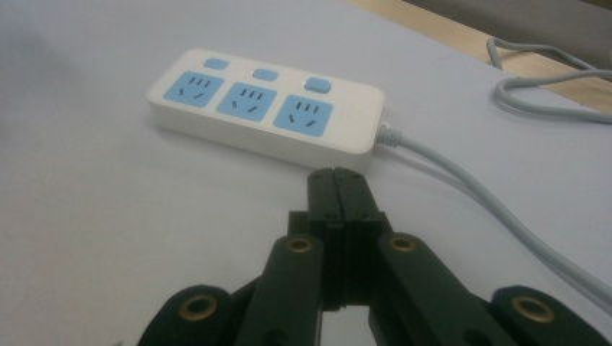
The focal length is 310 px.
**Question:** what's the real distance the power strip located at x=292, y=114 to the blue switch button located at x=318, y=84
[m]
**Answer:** Approximately 0.036 m

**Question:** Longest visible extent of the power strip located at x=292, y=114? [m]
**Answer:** Approximately 0.164 m

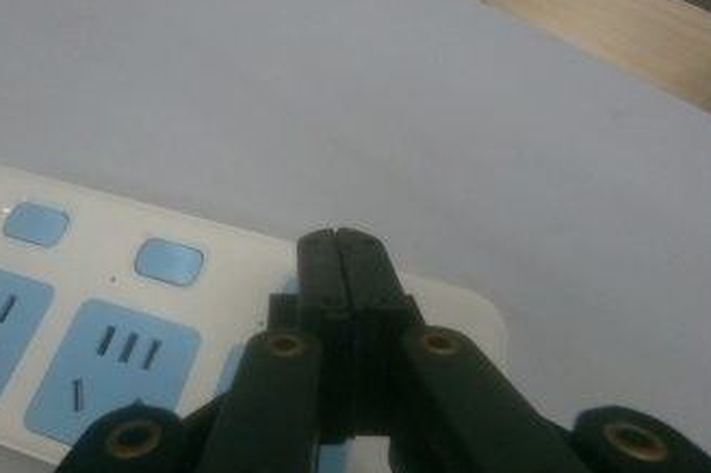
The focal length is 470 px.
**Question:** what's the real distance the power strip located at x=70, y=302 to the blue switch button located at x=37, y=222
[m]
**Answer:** Approximately 0.029 m

